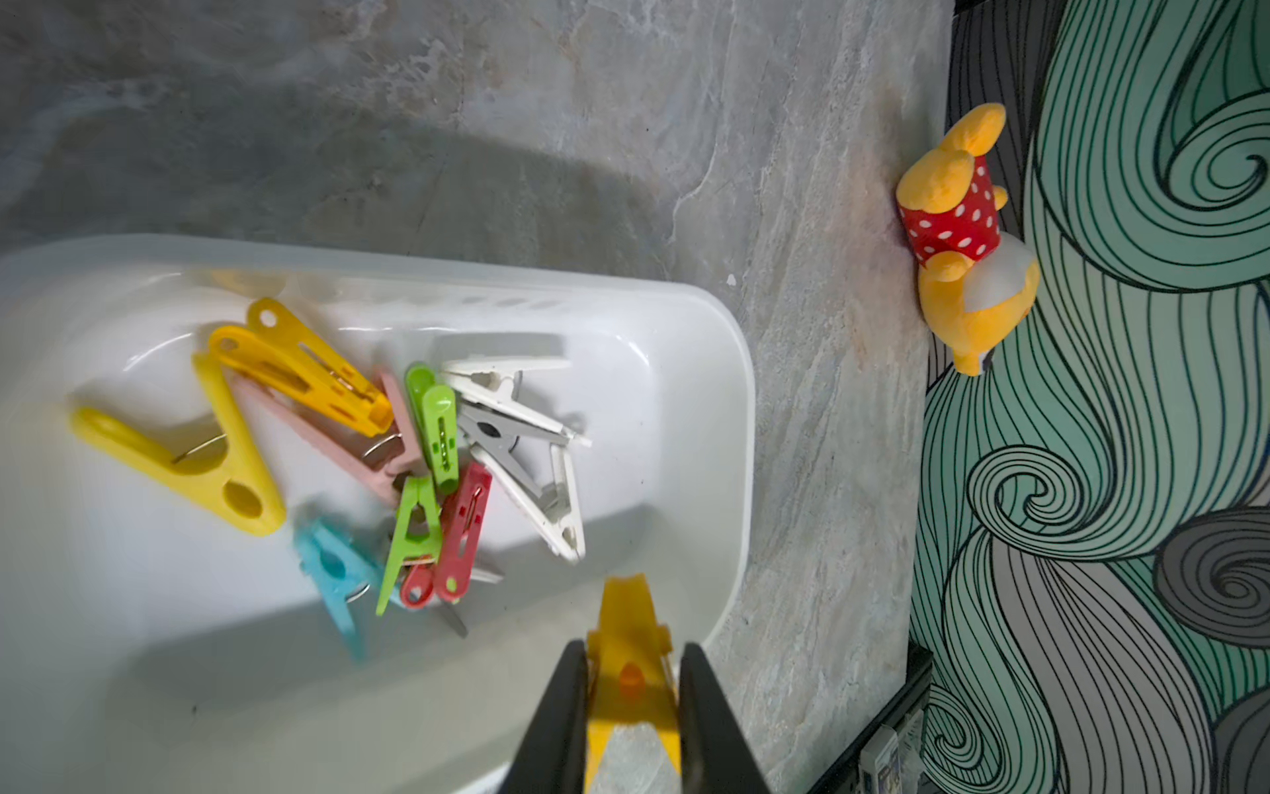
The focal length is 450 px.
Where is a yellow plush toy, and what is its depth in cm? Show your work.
Position in the image: (976, 266)
Opposite edges: (946, 135), (993, 347)
Size in the image = √((993 - 946)² + (347 - 135)²) = 217 px
Actual size ≈ 18.0 cm
Distance = focal length · actual size / size in the image = 450 · 18.0 / 217 = 37.3 cm
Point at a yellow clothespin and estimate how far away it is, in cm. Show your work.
Position in the image: (275, 351)
Opposite edges: (291, 397), (322, 339)
Size in the image = √((322 - 291)² + (397 - 339)²) = 66 px
Actual size ≈ 2.2 cm
Distance = focal length · actual size / size in the image = 450 · 2.2 / 66 = 15.0 cm
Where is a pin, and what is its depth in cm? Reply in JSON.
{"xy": [381, 475], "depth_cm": 17.1}
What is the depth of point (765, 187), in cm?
30.3
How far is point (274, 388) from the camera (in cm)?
15.5
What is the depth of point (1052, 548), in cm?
48.9
